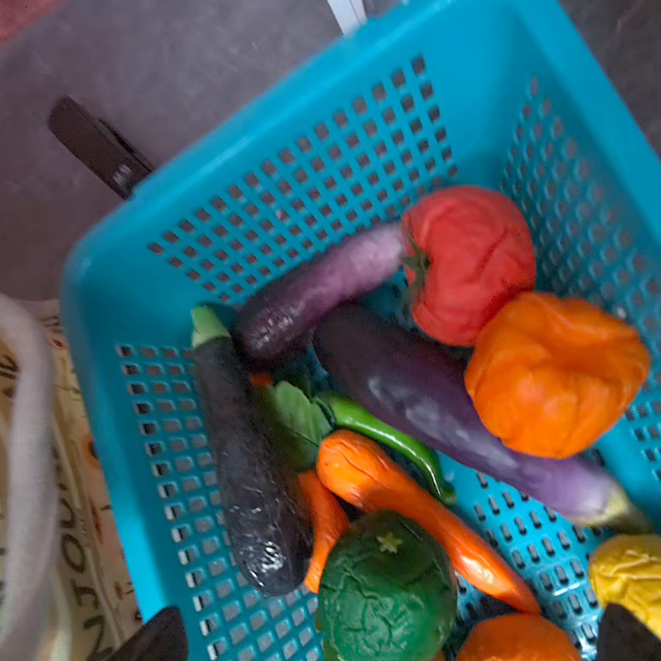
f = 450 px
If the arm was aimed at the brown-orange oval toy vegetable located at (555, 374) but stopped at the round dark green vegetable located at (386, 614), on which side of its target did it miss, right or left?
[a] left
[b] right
[a]
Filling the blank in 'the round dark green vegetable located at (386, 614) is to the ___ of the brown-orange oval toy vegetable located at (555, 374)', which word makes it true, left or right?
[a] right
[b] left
[b]
